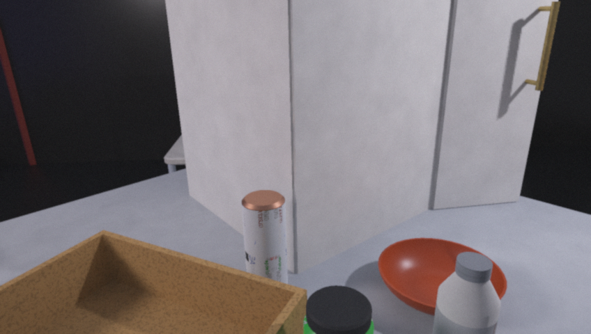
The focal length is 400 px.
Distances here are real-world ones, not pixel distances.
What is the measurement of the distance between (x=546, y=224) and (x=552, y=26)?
1.054 feet

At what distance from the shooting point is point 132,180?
258.3cm

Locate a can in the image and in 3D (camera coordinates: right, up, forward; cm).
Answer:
(265, 234), at (-3.5, -8.0, 47.1)

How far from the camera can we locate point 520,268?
1.839 ft

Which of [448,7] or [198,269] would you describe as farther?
[448,7]

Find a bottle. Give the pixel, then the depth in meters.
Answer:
(467, 298), 0.354 meters

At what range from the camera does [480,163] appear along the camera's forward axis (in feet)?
2.339

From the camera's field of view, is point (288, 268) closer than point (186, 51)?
Yes

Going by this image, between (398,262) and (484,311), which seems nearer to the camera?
(484,311)

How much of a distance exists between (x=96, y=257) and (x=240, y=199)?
21.8cm

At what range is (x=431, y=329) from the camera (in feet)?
1.497

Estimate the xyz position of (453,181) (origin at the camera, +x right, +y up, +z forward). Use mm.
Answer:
(283, -26, 716)

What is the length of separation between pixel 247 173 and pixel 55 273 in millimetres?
273

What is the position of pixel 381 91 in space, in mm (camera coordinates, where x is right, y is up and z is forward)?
(122, 107, 566)

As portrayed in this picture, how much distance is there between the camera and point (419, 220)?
698mm

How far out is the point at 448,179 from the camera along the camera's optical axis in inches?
28.08

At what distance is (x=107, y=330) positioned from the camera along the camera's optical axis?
18.11 inches

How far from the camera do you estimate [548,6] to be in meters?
0.612

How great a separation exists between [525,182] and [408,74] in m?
2.225
